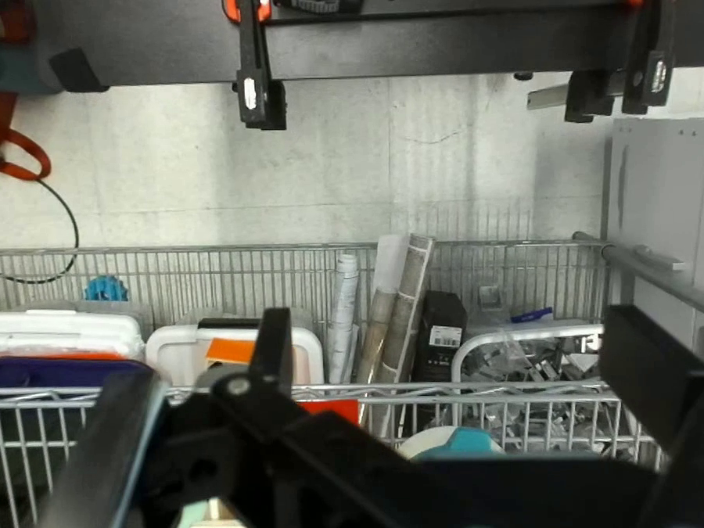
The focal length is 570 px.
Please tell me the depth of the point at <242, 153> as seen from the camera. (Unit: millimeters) 1165 mm.
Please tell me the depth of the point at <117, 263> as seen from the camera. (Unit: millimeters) 1110 mm.
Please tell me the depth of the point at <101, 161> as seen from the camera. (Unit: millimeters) 1170 mm.
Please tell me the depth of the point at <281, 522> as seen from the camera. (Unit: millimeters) 98 mm.
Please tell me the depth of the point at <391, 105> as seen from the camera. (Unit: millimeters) 1142 mm.
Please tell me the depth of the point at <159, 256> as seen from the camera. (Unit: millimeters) 1148 mm.
